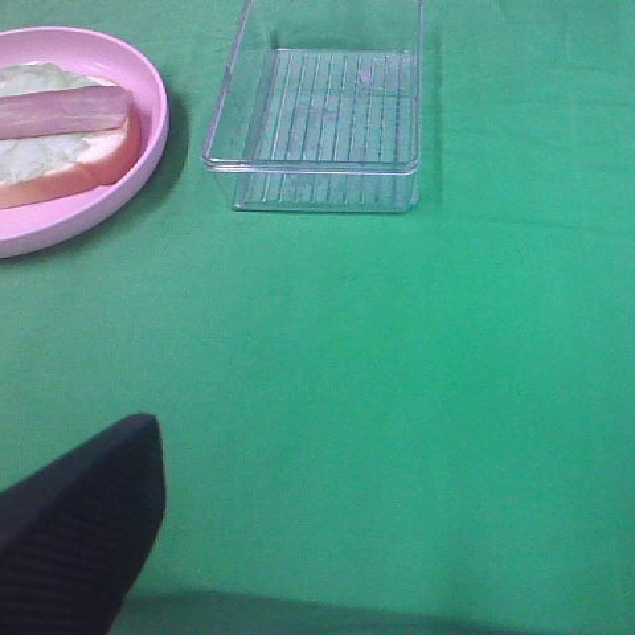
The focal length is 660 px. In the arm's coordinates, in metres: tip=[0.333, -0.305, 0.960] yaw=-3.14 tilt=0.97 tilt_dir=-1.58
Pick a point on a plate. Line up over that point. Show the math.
Plate: at (27, 228)
Where the gripper would land: (391, 634)
Gap right in the picture: about -0.229 m
Gap up in the picture: about 0.227 m
Picture right, in the arm's axes = (cos(yaw), sin(yaw)) = (cos(-3.14), sin(-3.14)) = (-1.000, -0.002)
Picture up, in the arm's axes = (-sin(yaw), cos(yaw)) = (0.002, -1.000)
Move = gap right * picture right + gap up * picture up = -0.229 * (-1.000, -0.002) + 0.227 * (0.002, -1.000) = (0.229, -0.227) m
New position = tip + move = (0.333, -0.305) + (0.229, -0.227) = (0.562, -0.532) m
Distance to move = sqrt(0.229^2 + (-0.227)^2) = 0.322 m
Already lined up (within 0.02 m)? 0.322 >= 0.02, so no
